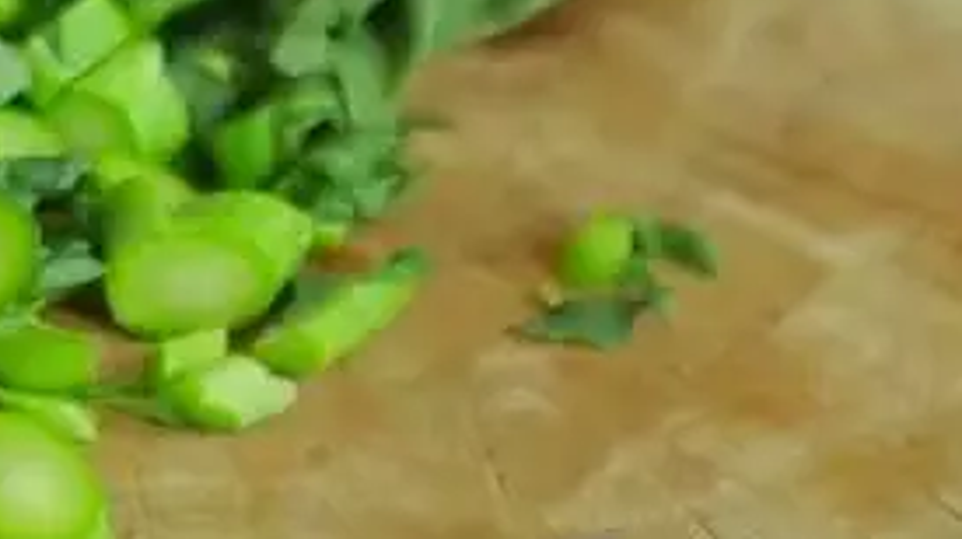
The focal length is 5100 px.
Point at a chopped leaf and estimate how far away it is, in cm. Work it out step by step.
Position in the image: (596, 320)
Opposite edges: (519, 334), (666, 302)
Size in the image = √((666 − 519)² + (334 − 302)²) = 150 px
Physical size ≈ 1.8 cm
Depth = focal length × physical size / size in the image = 5100 × 1.8 / 150 = 61.2 cm
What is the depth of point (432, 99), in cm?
66.0
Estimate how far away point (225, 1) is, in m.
0.66
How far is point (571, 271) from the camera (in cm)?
62.3
